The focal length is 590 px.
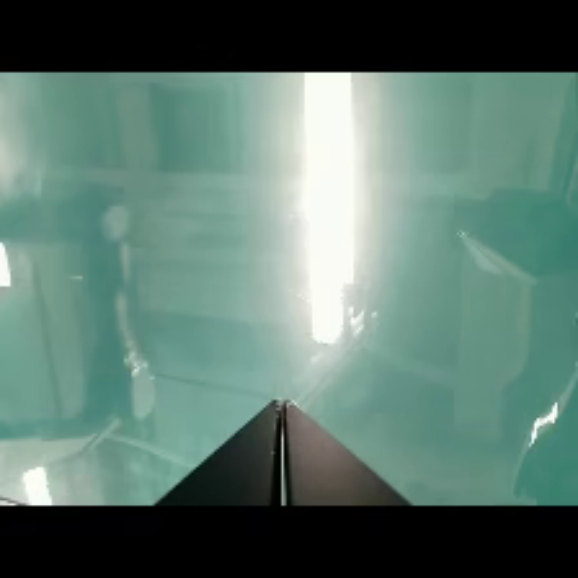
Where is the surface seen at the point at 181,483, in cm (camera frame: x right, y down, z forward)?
(-1.4, 3.2, 11.7)

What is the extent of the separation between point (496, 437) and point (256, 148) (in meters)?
0.182

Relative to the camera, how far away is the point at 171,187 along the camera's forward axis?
1.034 ft

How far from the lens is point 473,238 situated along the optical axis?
0.259m

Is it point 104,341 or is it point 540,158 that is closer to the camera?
point 540,158

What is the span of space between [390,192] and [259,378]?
126 millimetres

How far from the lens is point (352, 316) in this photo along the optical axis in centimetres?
29.6

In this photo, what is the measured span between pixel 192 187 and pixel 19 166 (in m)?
0.118

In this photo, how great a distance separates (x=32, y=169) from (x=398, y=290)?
0.225 meters

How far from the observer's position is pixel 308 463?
0.408 ft

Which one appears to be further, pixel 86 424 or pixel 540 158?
pixel 86 424

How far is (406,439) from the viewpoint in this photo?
30.7 centimetres

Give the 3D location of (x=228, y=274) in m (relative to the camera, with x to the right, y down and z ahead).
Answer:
(-0.012, -0.025, 0.319)

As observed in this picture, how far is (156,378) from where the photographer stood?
36.7 cm

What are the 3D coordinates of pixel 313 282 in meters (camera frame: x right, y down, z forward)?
(0.032, -0.020, 0.299)

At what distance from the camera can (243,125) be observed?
286 millimetres

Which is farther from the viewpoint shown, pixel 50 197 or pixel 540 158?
pixel 50 197

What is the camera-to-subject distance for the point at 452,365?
28.3cm

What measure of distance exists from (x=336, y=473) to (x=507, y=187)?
179mm

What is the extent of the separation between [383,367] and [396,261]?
5.6 cm

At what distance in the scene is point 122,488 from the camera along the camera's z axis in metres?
0.414
